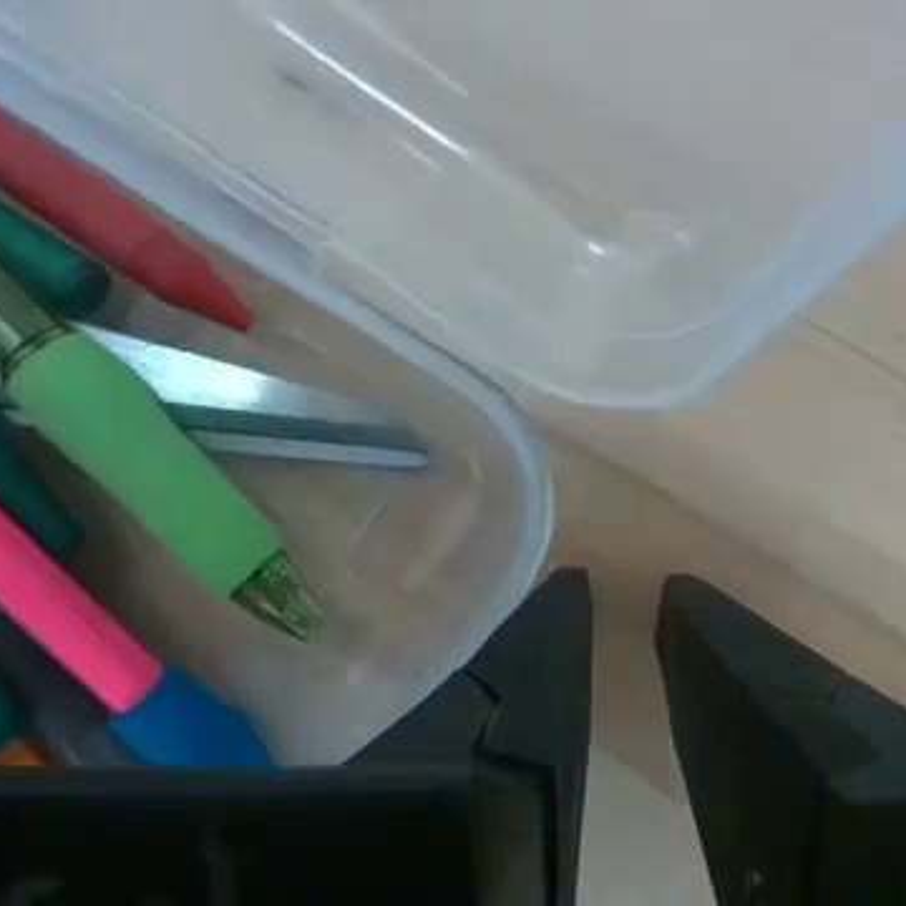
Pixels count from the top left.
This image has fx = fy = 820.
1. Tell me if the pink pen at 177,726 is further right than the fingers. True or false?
False
